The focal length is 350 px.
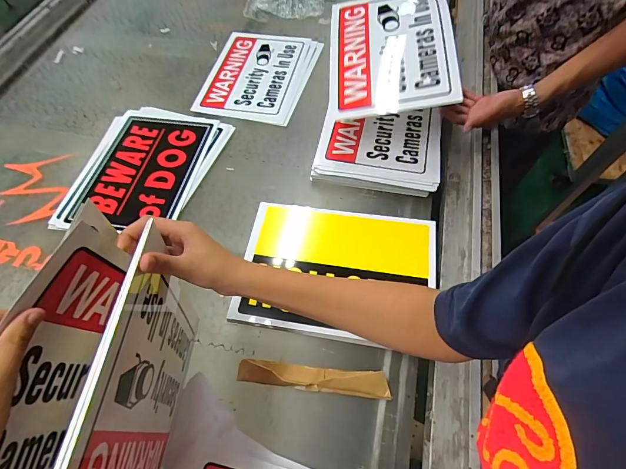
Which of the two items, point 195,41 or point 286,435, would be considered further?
point 195,41

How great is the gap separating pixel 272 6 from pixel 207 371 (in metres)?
1.11

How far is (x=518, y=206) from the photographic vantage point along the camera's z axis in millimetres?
1646

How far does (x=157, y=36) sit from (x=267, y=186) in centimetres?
73.5

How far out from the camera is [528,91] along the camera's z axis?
26.51 inches

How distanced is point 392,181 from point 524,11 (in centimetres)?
45.5

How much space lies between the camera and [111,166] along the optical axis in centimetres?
82.2

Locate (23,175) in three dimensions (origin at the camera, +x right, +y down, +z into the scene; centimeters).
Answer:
(-69.5, -14.2, 84.1)

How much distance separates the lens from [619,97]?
1.44 m

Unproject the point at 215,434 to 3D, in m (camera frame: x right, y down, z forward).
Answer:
(-0.150, 0.305, 0.535)

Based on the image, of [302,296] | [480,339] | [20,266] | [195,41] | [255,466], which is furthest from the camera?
[195,41]

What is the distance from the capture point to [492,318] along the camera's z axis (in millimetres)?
307

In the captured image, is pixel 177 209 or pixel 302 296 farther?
pixel 177 209

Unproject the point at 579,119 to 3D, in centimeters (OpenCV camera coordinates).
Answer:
(115.2, -49.8, 151.4)

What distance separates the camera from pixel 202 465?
19.96 inches

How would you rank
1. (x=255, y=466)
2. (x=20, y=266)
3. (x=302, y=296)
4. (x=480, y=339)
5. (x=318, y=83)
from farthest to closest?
(x=318, y=83)
(x=20, y=266)
(x=255, y=466)
(x=302, y=296)
(x=480, y=339)

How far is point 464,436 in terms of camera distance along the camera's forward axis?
1.721 ft

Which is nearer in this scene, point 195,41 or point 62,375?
point 62,375

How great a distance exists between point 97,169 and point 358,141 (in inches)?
23.95

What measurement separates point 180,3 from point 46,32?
1.509ft

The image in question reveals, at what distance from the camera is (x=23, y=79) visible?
3.451ft

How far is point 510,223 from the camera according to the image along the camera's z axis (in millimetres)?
1658

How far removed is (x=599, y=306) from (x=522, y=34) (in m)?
0.77
